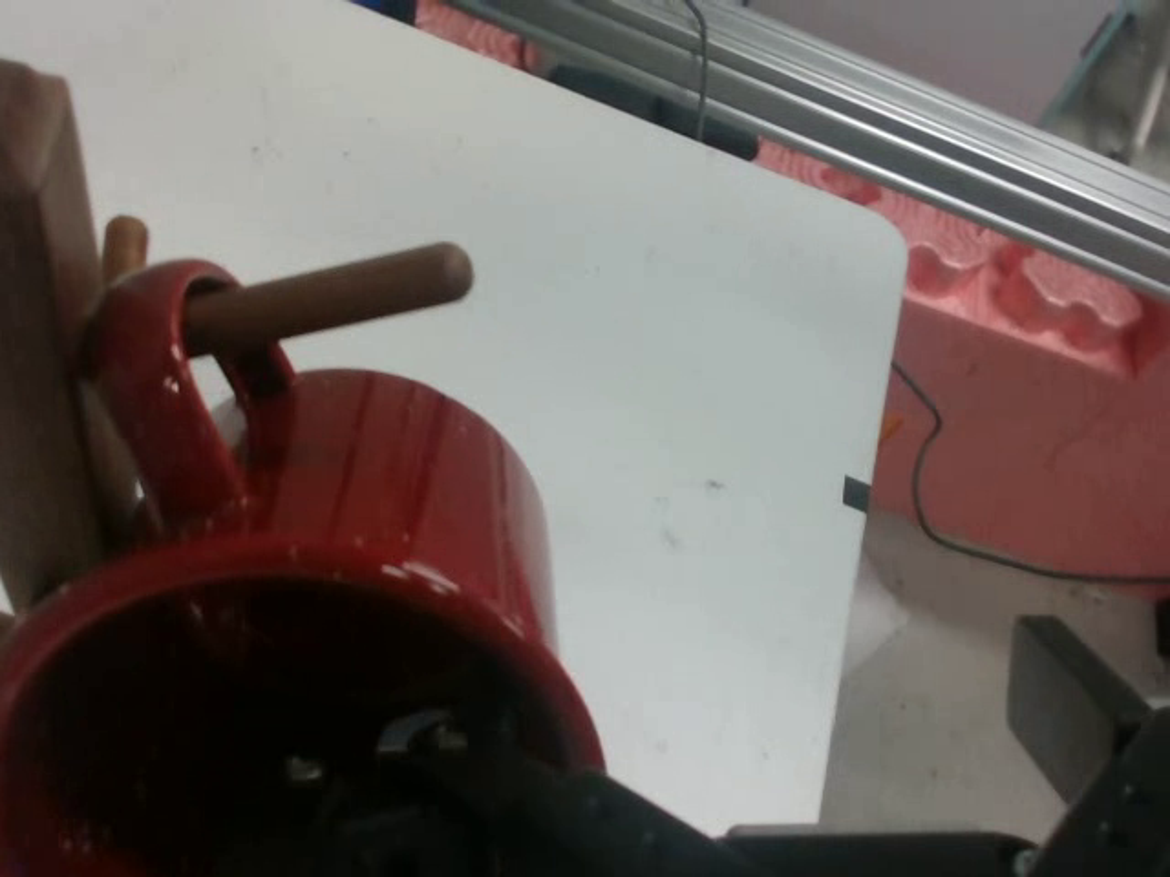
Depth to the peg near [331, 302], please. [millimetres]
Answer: 166 millimetres.
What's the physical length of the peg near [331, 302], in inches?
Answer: 1.8 inches.
